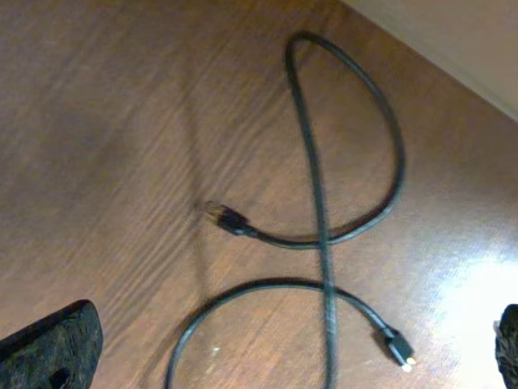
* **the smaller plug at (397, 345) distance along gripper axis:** 15 cm
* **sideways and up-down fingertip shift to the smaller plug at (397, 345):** Right 7 cm and down 16 cm
